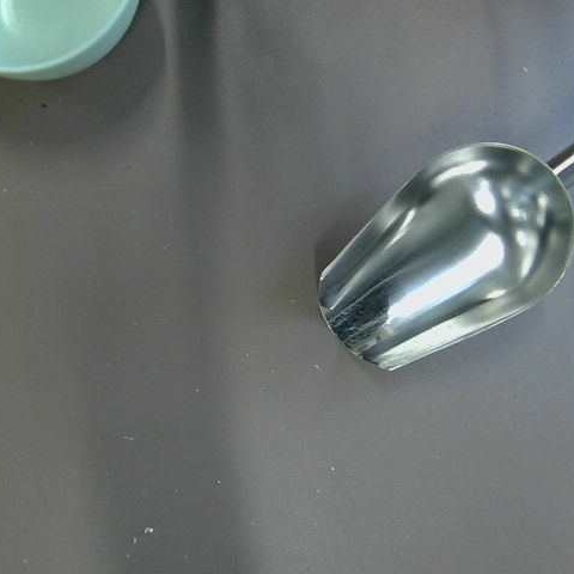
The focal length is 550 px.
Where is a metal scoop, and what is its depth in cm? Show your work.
Location: (446, 269)
Edges: (465, 145), (539, 300)
Apparent size = √((539 − 465)² + (300 − 145)²) = 172 px
Real size ≈ 9.8 cm
Depth = focal length × real size / apparent size = 550 × 9.8 / 172 = 31.3 cm
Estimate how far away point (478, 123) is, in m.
0.349
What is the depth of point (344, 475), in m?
0.345
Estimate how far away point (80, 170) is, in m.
0.345
